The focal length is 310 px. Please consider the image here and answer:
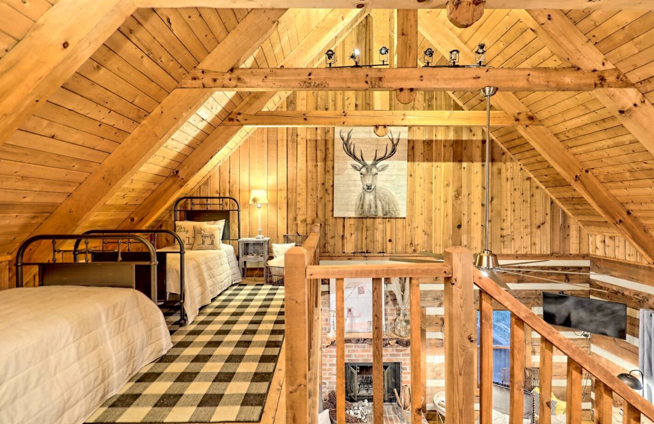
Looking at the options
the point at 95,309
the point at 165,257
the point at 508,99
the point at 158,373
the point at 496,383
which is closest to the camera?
the point at 95,309

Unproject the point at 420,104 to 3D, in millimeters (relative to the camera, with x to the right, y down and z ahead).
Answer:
(1469, -1696, 4938)

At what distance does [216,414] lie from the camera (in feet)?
5.56

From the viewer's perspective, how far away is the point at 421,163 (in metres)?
4.95

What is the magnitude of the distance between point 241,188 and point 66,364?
3636 millimetres

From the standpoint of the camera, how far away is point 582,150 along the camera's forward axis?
3385 millimetres

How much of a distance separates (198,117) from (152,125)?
0.67 m

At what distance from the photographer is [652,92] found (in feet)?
7.75

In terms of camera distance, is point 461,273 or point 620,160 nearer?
point 461,273

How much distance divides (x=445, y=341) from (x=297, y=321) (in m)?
0.66

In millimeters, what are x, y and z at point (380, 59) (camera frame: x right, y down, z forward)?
(741, -2126, 4359)

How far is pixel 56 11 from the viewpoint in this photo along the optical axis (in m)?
1.50

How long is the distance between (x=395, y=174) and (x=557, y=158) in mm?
2059

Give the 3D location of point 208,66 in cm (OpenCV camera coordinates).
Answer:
(-93, -114, 246)

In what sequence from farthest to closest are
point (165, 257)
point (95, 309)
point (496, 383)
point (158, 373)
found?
point (496, 383) > point (165, 257) > point (158, 373) > point (95, 309)

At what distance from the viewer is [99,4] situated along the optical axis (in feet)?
5.00

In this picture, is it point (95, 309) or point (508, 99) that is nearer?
point (95, 309)

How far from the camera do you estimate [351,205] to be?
16.2 ft

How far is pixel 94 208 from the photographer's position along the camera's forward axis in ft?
8.96

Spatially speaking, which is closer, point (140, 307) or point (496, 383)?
point (140, 307)

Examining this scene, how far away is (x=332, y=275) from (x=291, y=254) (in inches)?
7.8

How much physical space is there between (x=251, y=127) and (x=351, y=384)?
4.21 metres

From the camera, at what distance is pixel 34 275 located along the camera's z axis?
284 centimetres
